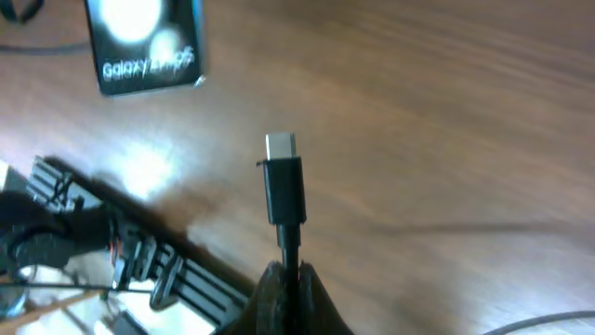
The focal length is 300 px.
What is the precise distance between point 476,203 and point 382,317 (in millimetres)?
152

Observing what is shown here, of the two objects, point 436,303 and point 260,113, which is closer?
point 436,303

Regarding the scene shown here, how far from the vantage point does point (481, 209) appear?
0.939 ft

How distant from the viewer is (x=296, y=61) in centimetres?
35.7

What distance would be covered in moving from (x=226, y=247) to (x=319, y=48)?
0.887 feet

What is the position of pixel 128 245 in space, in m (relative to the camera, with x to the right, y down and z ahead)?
(-0.219, 0.103, 0.395)

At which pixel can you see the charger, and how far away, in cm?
(281, 181), 8.8 cm

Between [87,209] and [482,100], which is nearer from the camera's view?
[482,100]

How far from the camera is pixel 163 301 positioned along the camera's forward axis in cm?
39.4

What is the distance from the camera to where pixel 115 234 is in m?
0.41

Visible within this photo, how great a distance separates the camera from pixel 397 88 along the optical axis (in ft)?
1.03

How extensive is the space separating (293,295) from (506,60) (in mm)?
311

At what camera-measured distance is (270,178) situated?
3.49 inches

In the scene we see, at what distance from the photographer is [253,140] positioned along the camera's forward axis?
1.236 feet

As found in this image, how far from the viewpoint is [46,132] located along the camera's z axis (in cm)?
52.7

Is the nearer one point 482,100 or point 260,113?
point 482,100

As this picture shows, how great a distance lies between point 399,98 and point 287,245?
0.876 ft

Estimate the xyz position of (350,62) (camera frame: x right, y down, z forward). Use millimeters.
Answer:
(62, -115, 333)
